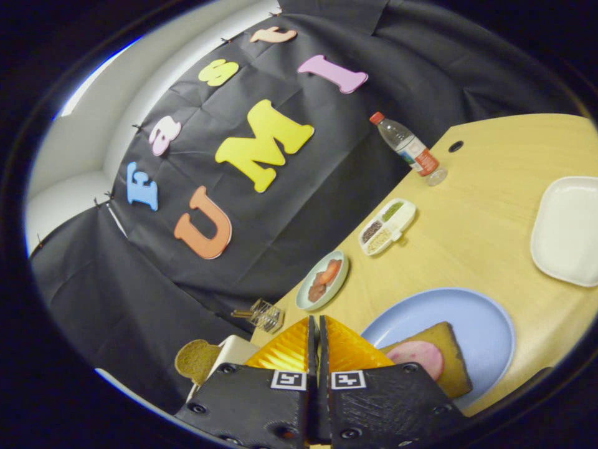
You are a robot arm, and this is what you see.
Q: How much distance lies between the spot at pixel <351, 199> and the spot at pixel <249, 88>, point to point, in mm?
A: Just about 749mm.
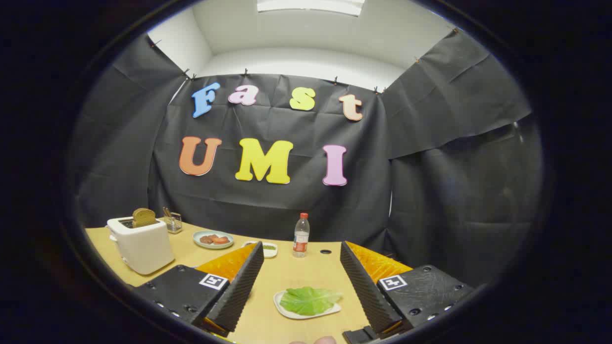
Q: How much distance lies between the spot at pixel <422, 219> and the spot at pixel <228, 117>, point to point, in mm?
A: Just about 1488mm.
